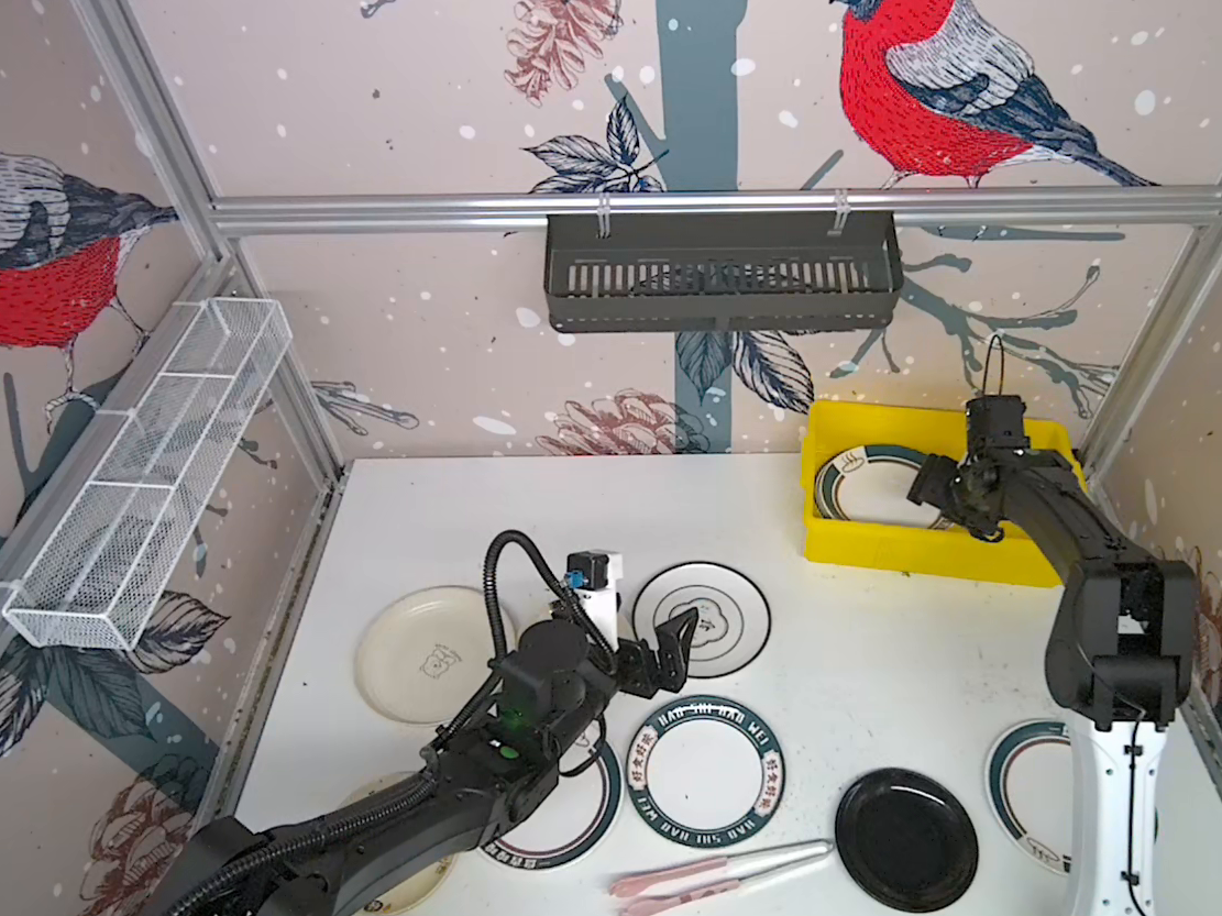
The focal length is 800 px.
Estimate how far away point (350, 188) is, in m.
0.961
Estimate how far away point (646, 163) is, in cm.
95.9
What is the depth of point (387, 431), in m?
1.250
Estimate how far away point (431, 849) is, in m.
0.560
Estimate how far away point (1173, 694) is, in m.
0.642
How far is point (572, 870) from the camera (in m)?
0.835
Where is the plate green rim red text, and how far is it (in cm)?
(705, 770), 91.4 cm
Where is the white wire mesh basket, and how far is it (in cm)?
(152, 458), 82.2 cm
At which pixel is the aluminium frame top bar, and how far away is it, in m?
(539, 219), 0.942 m
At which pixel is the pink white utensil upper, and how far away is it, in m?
(623, 885), 0.818 m
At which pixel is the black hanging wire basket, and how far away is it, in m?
(606, 282), 0.967 m
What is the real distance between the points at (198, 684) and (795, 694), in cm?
72.8
